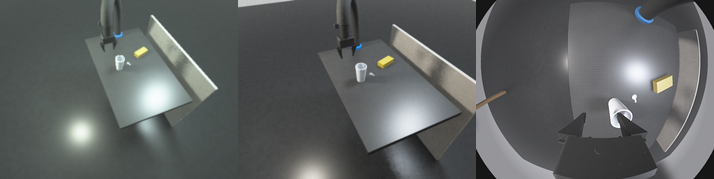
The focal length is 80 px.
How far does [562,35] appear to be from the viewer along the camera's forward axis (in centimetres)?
84.5

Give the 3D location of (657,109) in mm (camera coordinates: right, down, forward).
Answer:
(341, 106, 350)

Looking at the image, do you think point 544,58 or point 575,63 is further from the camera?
point 544,58

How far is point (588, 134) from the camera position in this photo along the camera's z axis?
1.262 ft

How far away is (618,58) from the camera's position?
0.280m

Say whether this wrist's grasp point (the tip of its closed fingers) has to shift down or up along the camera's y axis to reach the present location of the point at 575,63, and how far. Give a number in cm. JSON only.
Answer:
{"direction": "up", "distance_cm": 14.7}

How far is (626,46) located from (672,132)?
0.687 m

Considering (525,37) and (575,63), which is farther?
(525,37)

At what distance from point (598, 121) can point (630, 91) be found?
192 mm

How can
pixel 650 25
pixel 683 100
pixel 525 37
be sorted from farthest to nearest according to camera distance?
pixel 525 37, pixel 683 100, pixel 650 25

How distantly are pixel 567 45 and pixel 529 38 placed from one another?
1.221 meters

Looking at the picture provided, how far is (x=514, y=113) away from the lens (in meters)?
1.206

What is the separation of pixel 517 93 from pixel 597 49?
1689 millimetres

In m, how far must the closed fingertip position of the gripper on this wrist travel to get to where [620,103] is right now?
0.129

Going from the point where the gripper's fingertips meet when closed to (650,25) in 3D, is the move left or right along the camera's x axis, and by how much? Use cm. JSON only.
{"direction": "right", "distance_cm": 23.4}

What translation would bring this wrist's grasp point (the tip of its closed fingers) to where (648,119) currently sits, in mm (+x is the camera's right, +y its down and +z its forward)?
(281, 115, 206)

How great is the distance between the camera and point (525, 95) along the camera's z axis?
107.8cm

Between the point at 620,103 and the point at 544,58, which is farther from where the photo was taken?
the point at 544,58

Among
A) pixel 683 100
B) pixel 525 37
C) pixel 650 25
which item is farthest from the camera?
pixel 525 37

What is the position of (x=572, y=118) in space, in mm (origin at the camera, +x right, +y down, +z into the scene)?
(-350, 454, 1197)

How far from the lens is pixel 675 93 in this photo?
0.395m

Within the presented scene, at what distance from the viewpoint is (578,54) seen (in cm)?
27.5

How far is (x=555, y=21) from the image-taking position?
77.2cm

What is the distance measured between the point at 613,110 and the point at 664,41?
409 mm

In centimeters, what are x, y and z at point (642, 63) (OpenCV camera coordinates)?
(19.3, -10.6, 28.4)

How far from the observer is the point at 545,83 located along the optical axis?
1028mm

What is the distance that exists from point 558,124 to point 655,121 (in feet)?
4.558
